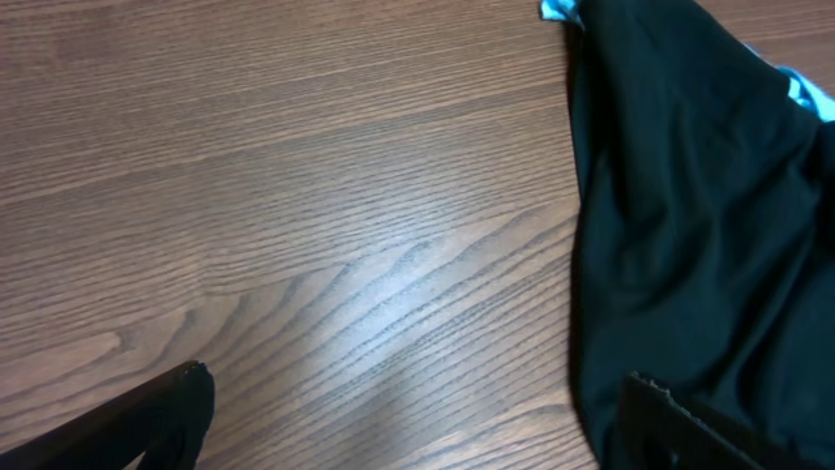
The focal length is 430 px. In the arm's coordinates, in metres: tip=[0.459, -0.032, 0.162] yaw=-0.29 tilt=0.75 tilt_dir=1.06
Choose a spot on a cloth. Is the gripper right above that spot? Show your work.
Cloth: pixel (702, 287)
Going straight down, the gripper lands at: (359, 366)
Error right in the picture ≈ 0.248 m
Error up in the picture ≈ 0.055 m
Picture right, in the arm's axes = (cos(yaw), sin(yaw)) = (cos(-0.29), sin(-0.29)) = (0.958, -0.286)
Picture up, in the arm's axes = (-sin(yaw), cos(yaw)) = (0.286, 0.958)
Move = error right · picture right + error up · picture up = 0.248 · (0.958, -0.286) + 0.055 · (0.286, 0.958) = (0.253, -0.018) m
Target = tip + move = (0.459, -0.032) + (0.253, -0.018) = (0.712, -0.050) m
Length of the move = √(0.253² + (-0.018)²) = 0.254 m
Lined up (within 0.02 m)? 0.254 ≥ 0.02, so no
